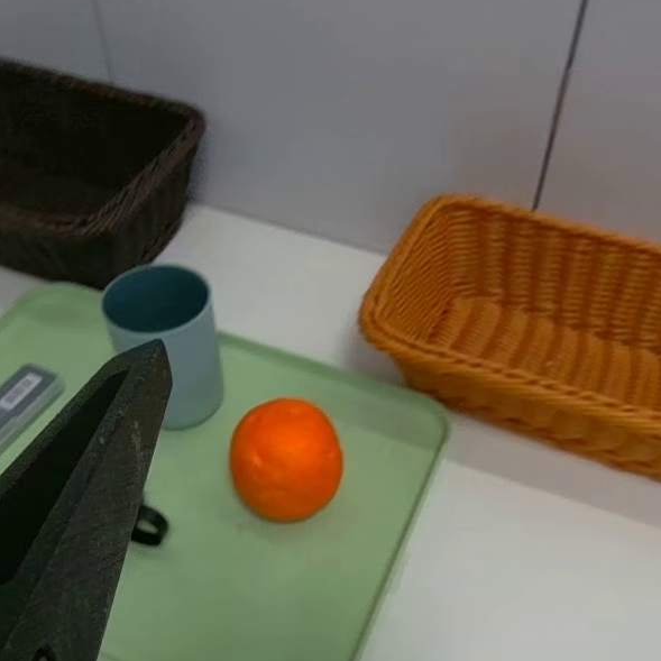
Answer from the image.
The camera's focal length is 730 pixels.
Input: the orange, width
Options: 7 centimetres | 14 centimetres | 3 centimetres
Output: 7 centimetres
